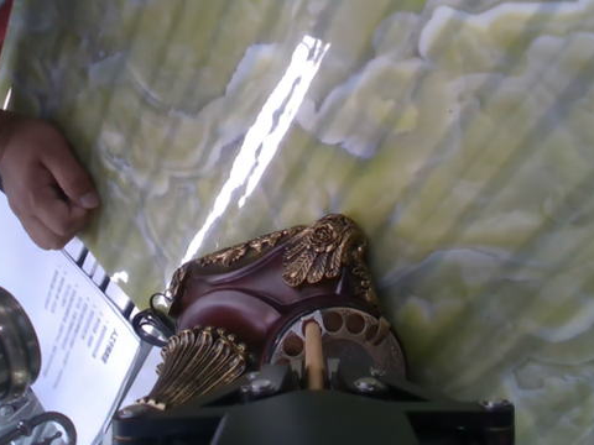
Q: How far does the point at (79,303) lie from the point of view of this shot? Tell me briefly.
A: The camera is separated from the point at (79,303) by 61.6 cm.
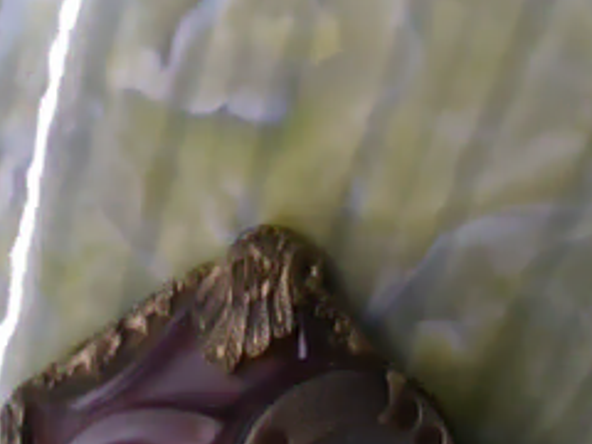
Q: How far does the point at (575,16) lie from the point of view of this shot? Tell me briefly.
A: The camera is separated from the point at (575,16) by 38.4 cm.
